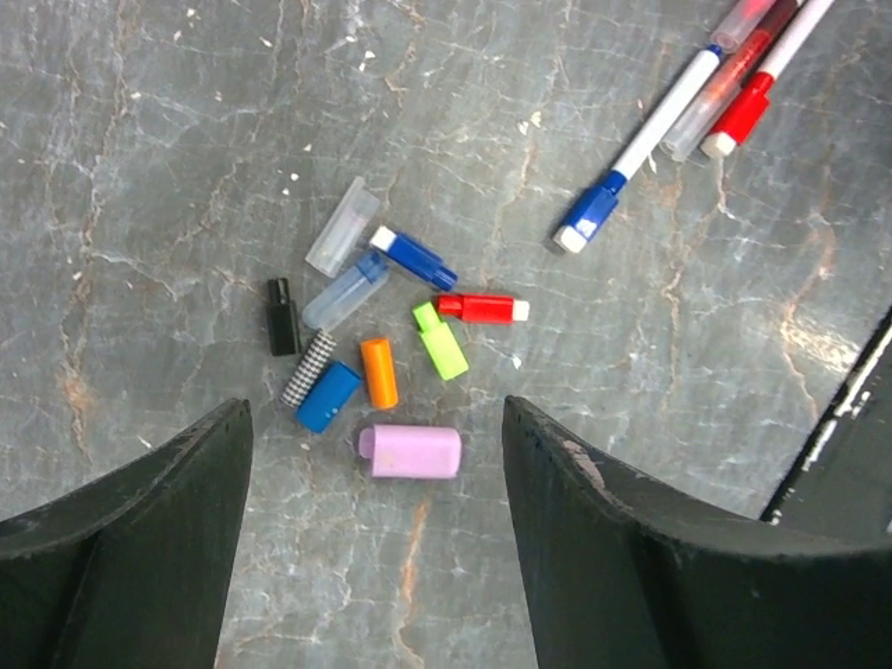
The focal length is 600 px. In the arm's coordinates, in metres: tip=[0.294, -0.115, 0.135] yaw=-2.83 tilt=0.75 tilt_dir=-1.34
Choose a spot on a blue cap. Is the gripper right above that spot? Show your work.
Blue cap: pixel (337, 383)
Spot straight below the gripper: (355, 339)
Offset right in the picture ≈ -0.008 m
Offset up in the picture ≈ -0.017 m
Picture right, in the arm's axes = (cos(yaw), sin(yaw)) = (cos(-2.83), sin(-2.83)) = (-0.952, -0.307)
Picture up, in the arm's axes = (-sin(yaw), cos(yaw)) = (0.307, -0.952)
Move = offset right × picture right + offset up × picture up = -0.008 × (-0.952, -0.307) + (-0.017) × (0.307, -0.952) = (0.002, 0.019) m
New position = tip + move = (0.294, -0.115) + (0.002, 0.019) = (0.296, -0.096) m
Distance to move = √(0.002² + 0.019²) = 0.019 m
Lined up (within 0.02 m)? 0.019 < 0.02, so yes
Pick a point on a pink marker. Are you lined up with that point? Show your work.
Pink marker: pixel (411, 452)
Spot straight below the gripper: (355, 339)
Offset right in the picture ≈ 0.024 m
Offset up in the picture ≈ -0.049 m
Picture right, in the arm's axes = (cos(yaw), sin(yaw)) = (cos(-2.83), sin(-2.83)) = (-0.952, -0.307)
Picture up, in the arm's axes = (-sin(yaw), cos(yaw)) = (0.307, -0.952)
Move = offset right × picture right + offset up × picture up = 0.024 × (-0.952, -0.307) + (-0.049) × (0.307, -0.952) = (-0.038, 0.039) m
New position = tip + move = (0.294, -0.115) + (-0.038, 0.039) = (0.256, -0.076) m
Distance to move = √((-0.038)² + 0.039²) = 0.054 m
Lined up (within 0.02 m)? 0.054 ≥ 0.02, so no
